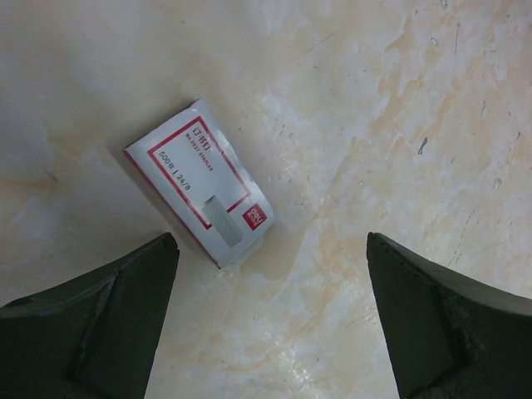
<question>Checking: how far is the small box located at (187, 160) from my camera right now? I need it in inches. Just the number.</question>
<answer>5.4</answer>
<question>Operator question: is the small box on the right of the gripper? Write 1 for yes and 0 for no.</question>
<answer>0</answer>
